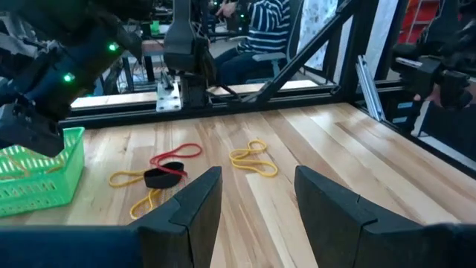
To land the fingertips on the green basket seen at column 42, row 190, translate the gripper 23.6 cm left, 9.7 cm down and 13.7 cm forward.
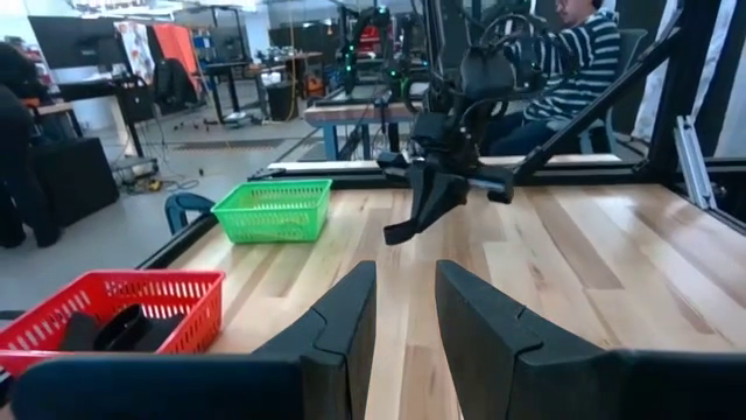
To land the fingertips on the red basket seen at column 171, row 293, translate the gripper 21.2 cm left, 14.5 cm down and 22.4 cm forward.
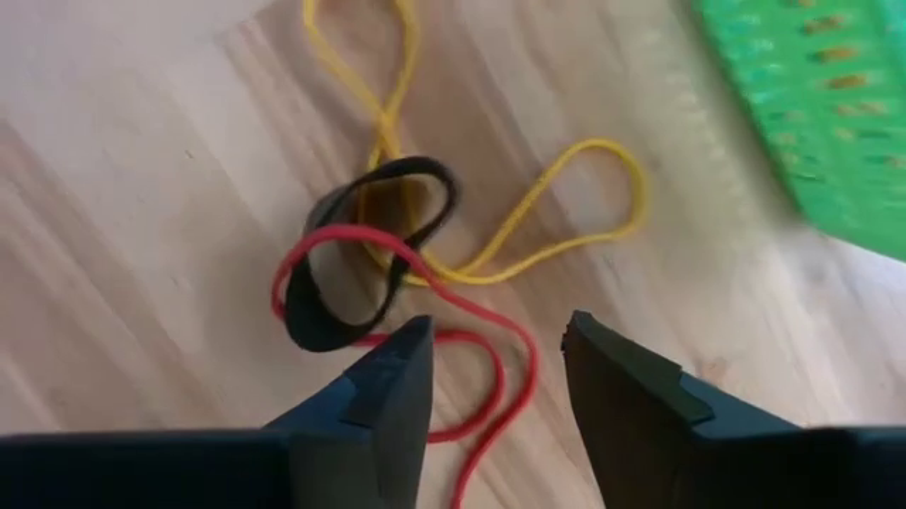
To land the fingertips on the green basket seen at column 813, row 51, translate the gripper 7.1 cm right, 6.3 cm up and 2.0 cm forward.
